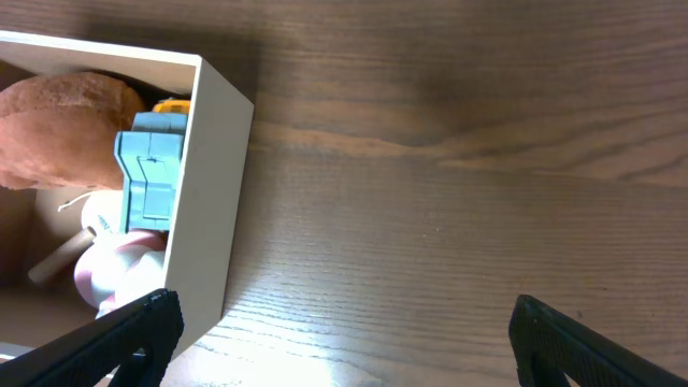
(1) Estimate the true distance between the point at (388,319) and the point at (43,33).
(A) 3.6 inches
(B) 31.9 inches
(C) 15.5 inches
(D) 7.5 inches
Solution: C
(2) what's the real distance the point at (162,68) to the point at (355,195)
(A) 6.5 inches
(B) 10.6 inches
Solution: A
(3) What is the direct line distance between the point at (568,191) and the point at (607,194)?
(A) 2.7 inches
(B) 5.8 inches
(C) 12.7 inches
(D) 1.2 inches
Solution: D
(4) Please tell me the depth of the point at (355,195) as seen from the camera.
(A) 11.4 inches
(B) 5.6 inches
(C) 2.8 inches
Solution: A
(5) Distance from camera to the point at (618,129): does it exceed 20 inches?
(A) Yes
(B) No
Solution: B
